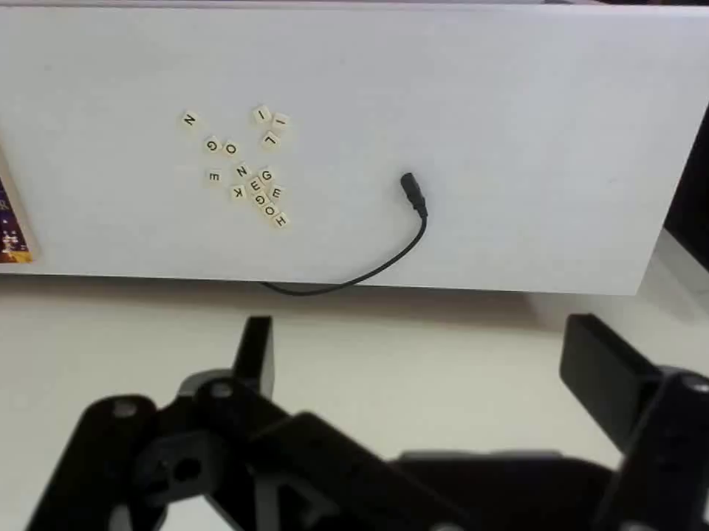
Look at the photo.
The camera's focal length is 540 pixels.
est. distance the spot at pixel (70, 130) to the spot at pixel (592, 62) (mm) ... 621
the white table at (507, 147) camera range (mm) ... 671
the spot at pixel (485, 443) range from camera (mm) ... 668
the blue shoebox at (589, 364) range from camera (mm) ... Not in the image.
